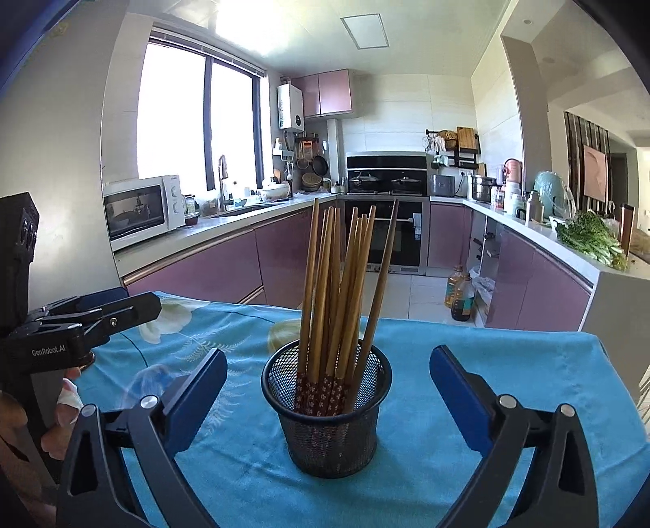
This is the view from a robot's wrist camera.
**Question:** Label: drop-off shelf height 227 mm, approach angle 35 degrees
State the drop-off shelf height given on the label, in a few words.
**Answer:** 227 mm

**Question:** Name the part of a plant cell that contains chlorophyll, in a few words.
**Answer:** The chloroplast

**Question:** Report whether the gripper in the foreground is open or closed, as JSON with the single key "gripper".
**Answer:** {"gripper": "open"}

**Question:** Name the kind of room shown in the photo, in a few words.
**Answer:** A kitchen

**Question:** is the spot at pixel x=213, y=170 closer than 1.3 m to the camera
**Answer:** no

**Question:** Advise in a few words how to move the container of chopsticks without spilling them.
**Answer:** Keep it upright and move slowly.

